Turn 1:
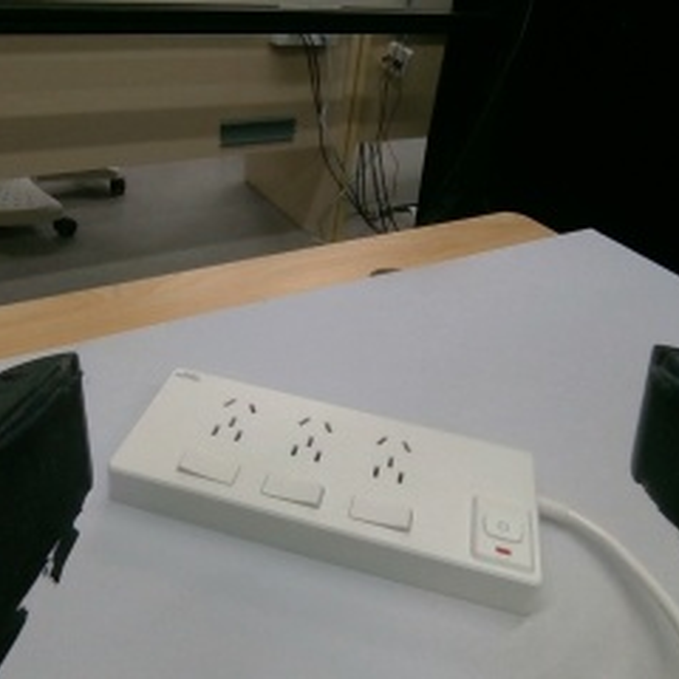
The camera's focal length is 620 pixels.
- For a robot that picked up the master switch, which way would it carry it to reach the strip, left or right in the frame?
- left
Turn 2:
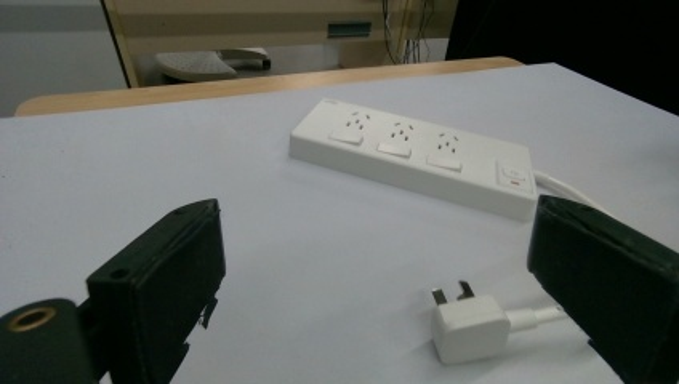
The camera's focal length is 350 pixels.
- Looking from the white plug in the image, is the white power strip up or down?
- up
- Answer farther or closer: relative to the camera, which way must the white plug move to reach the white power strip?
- farther
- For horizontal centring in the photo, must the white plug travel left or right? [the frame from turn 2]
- left
